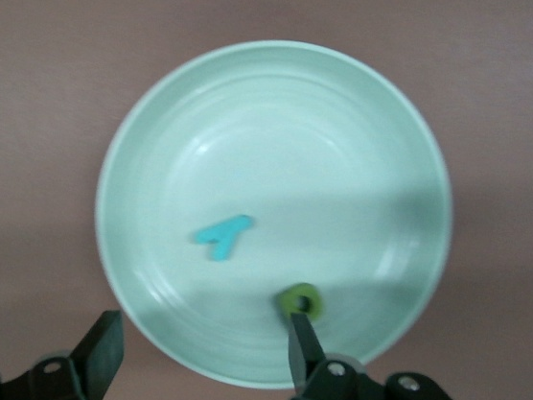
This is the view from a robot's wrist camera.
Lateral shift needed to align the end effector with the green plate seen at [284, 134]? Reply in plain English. 4.3 cm to the right.
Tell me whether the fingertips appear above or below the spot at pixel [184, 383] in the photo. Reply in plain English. The fingertips appear above the spot at pixel [184, 383] in the photo.
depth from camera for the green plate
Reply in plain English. Close to 22.3 cm.
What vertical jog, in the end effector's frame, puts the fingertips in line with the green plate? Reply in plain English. I'd say 8.7 cm up.
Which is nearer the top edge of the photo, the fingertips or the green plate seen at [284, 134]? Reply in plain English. The green plate seen at [284, 134] is closer to the top edge than the fingertips.
